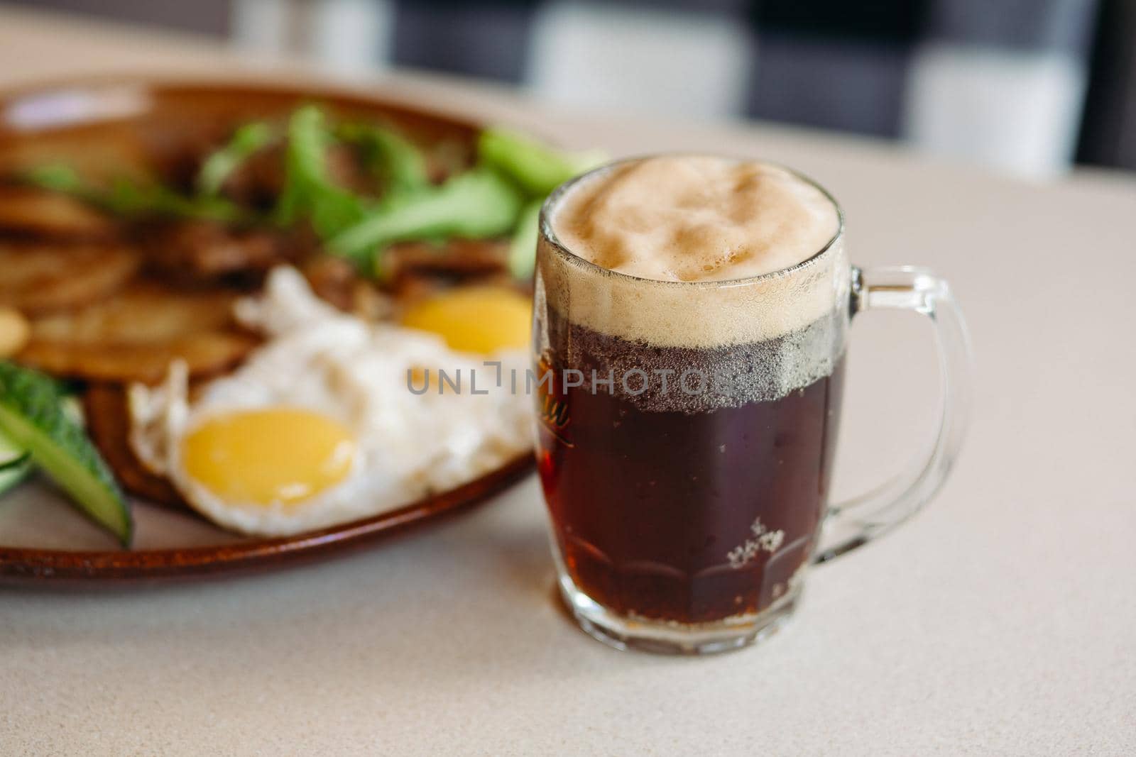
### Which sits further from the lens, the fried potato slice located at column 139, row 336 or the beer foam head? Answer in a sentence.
It would be the fried potato slice.

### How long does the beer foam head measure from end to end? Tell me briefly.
Roughly 2.9 inches at its longest.

